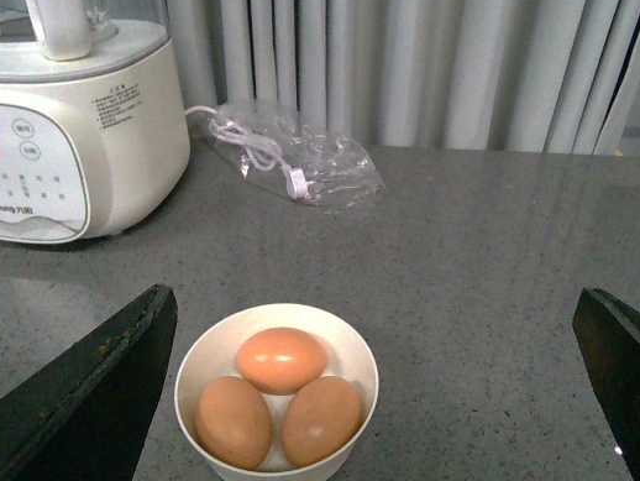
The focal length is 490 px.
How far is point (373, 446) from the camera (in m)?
0.30
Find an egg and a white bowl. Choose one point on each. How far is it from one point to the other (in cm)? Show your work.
Egg: pixel (283, 357), depth ≈ 30.6 cm
White bowl: pixel (184, 383), depth ≈ 28.7 cm
Gap in the image plane ≈ 5.7 cm
Depth gap = 30.6 − 28.7 = 1.9 cm
Total distance = √(gap in the image plane² + depth gap²) = √(5.7² + 1.9²) = 6.0 cm
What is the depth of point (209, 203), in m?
0.54
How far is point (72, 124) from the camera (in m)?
0.38
